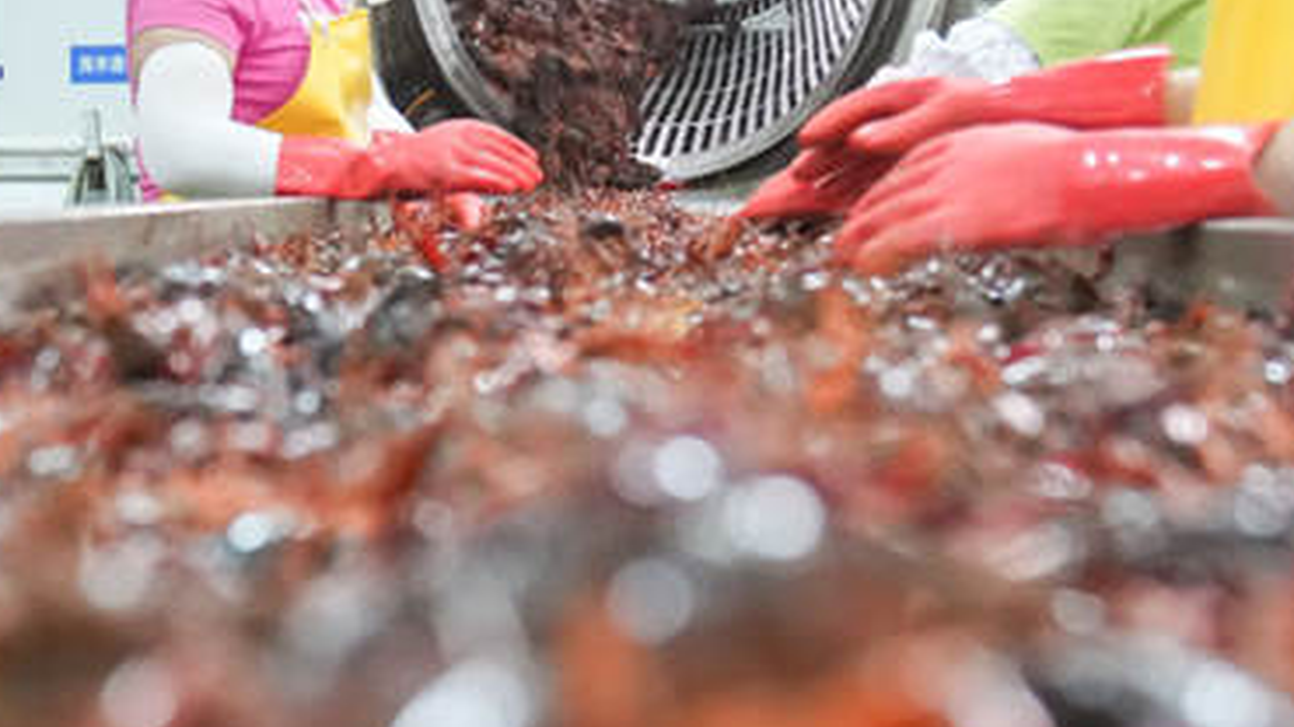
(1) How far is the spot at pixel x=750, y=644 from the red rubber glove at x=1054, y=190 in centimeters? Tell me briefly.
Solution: Estimated: 92.8 centimetres.
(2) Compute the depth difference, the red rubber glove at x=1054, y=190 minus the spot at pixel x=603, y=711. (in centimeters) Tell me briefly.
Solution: Roughly 85.1 centimetres farther from the camera.
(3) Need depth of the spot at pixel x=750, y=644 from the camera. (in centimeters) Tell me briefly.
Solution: 60.3 centimetres.
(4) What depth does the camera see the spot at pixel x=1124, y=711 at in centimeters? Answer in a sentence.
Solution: That's 62.6 centimetres.
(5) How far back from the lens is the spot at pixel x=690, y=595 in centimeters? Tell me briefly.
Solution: 60.5 centimetres, roughly.
